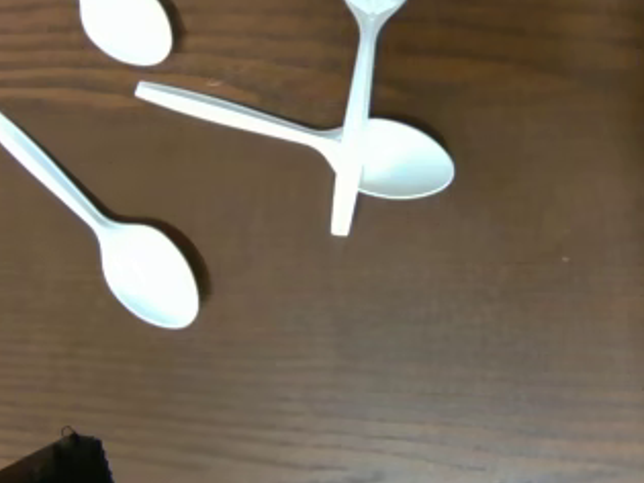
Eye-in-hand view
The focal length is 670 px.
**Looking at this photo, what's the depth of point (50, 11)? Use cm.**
approx. 36.5 cm

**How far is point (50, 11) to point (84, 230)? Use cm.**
approx. 11.7 cm

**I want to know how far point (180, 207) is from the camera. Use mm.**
approx. 343 mm

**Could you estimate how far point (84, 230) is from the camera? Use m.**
approx. 0.352 m

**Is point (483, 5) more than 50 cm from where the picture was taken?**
no

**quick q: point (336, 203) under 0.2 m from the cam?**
no

